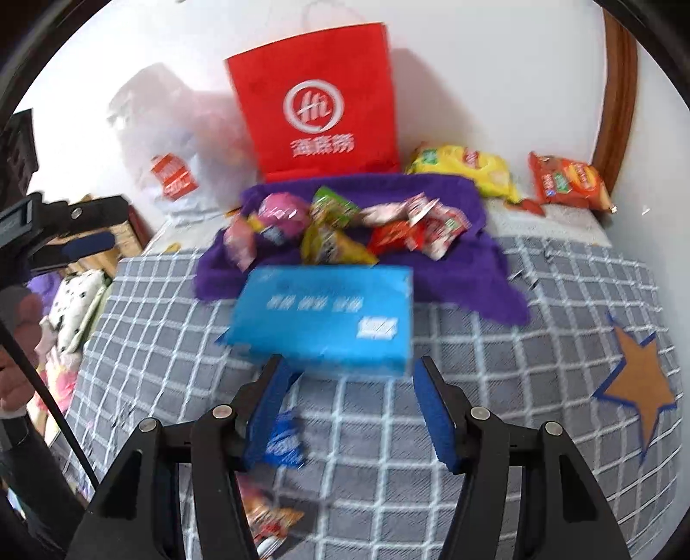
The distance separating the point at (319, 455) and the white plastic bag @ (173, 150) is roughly 46.4 centimeters.
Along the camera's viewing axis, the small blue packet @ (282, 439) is 18.9 centimeters out.
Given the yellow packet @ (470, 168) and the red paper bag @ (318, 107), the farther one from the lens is the yellow packet.
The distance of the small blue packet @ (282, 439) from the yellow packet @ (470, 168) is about 44.3 centimeters.
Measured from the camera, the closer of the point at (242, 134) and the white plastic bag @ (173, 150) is the white plastic bag @ (173, 150).
